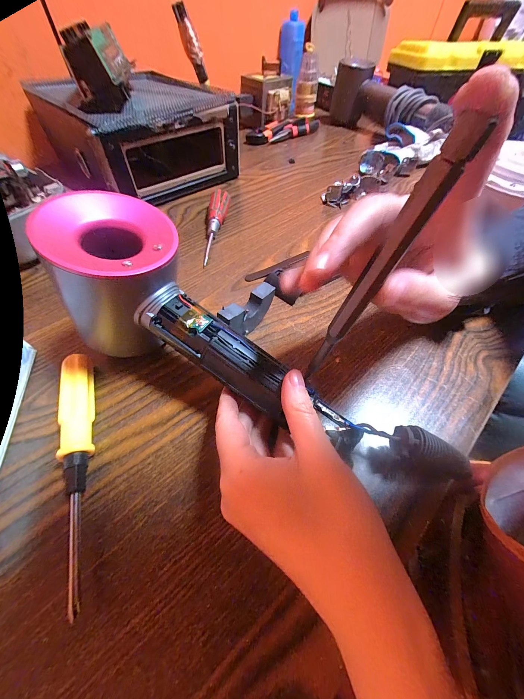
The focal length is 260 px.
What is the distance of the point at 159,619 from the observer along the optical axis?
133 millimetres

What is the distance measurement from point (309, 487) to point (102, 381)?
7.14 inches

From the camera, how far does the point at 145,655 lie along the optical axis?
0.12m

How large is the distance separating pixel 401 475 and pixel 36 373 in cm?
29.0

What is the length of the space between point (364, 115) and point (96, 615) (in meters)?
0.87

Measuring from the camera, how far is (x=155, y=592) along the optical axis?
13.9 centimetres

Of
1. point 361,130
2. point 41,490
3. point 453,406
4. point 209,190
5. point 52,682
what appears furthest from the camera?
point 361,130

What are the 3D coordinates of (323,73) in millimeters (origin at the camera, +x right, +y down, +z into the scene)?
(156, -704, 662)

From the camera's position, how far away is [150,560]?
0.15 m

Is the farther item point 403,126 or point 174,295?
point 403,126

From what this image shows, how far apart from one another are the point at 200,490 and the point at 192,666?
0.247ft

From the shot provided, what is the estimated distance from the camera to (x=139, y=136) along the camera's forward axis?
0.31 metres

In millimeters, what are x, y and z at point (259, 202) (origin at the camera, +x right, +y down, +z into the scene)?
(-4, -221, 391)

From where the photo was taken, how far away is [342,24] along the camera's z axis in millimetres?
596

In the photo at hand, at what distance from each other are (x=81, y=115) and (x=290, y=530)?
1.422 ft

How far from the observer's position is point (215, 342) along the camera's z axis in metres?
0.16

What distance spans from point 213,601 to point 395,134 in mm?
719

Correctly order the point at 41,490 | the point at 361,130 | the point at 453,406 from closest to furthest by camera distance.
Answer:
the point at 41,490 < the point at 453,406 < the point at 361,130

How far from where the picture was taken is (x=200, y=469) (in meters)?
0.18

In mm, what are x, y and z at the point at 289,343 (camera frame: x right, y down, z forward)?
(25, -5, 241)

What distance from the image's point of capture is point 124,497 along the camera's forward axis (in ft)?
0.54

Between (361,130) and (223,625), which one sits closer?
(223,625)
